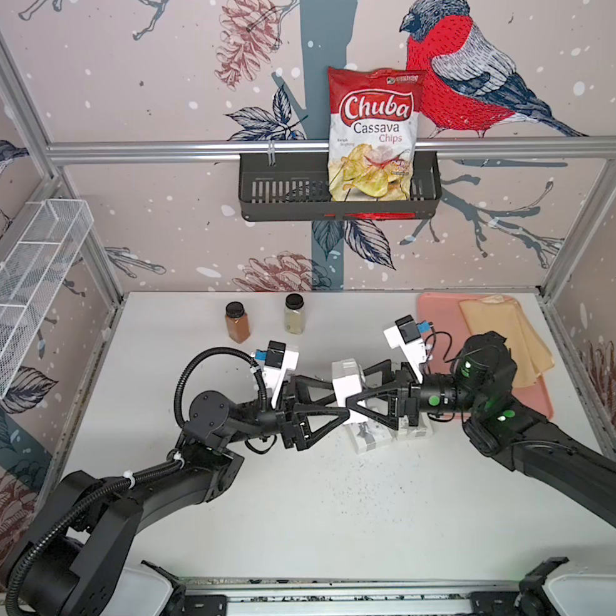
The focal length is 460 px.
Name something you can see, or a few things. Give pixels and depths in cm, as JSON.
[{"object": "horizontal aluminium frame bar", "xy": [57, 149], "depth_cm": 93.7}, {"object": "pale spice jar", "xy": [294, 312], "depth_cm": 108.7}, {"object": "Chuba cassava chips bag", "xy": [373, 112], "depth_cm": 84.0}, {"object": "orange spice jar", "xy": [239, 326], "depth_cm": 109.5}]
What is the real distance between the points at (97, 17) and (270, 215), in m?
0.441
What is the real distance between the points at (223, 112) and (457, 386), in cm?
69.7
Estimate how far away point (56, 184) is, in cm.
96.3
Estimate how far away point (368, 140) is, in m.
0.863
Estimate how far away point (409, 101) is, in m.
0.847
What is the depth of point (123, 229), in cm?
112.2
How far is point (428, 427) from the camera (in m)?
0.936
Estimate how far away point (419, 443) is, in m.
0.943
